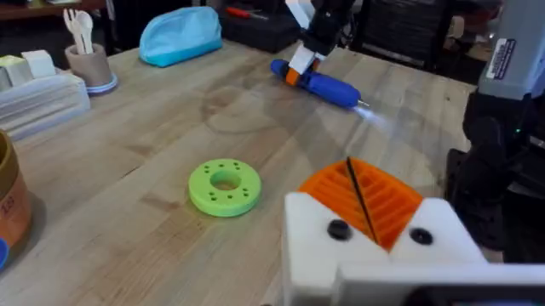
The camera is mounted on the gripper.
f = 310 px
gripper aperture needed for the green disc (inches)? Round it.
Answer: 3 inches
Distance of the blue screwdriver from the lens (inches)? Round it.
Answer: 24 inches
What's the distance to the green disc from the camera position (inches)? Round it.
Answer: 16 inches
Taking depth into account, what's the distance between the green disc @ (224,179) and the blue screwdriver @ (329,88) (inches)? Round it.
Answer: 13 inches
